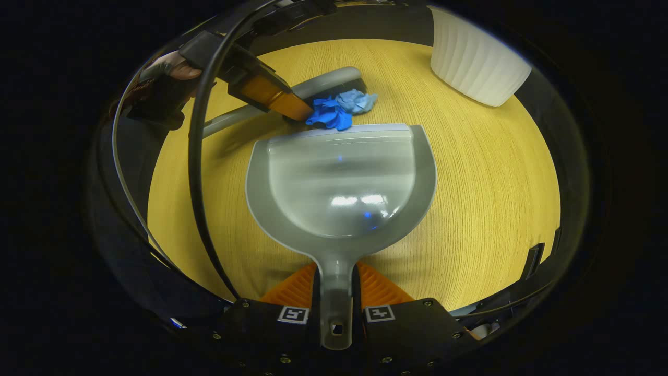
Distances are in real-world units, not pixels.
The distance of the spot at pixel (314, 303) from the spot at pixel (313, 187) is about 132 mm.
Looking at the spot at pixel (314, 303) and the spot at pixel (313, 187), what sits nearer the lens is the spot at pixel (314, 303).
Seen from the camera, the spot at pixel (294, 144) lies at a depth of 192 mm.
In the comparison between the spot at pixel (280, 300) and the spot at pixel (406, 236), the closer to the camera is the spot at pixel (280, 300).
